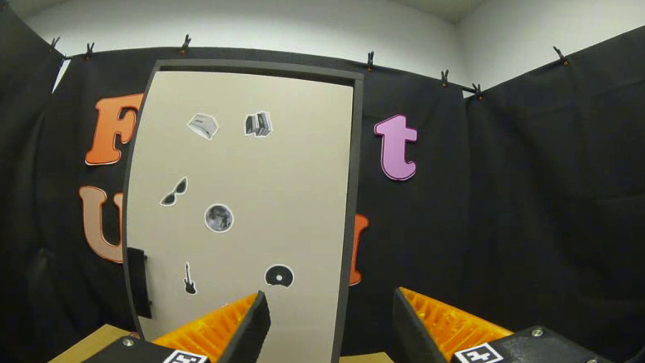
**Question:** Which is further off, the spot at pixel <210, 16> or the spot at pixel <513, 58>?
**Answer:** The spot at pixel <210, 16>.

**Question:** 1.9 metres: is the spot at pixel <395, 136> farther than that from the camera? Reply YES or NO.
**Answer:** NO.

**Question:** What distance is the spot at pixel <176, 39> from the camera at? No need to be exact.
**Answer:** 1.33 metres.

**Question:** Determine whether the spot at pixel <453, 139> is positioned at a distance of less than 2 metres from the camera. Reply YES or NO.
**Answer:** YES.

